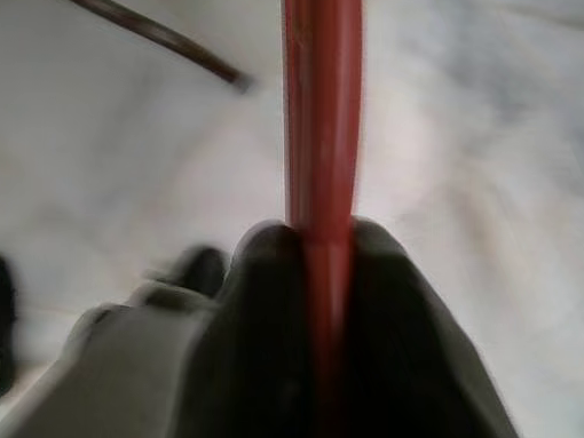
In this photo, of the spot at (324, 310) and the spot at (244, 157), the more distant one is the spot at (244, 157).
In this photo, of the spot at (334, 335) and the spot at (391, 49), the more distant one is the spot at (391, 49).
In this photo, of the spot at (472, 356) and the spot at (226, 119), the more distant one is the spot at (226, 119).
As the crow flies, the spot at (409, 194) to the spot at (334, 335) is 60 centimetres.
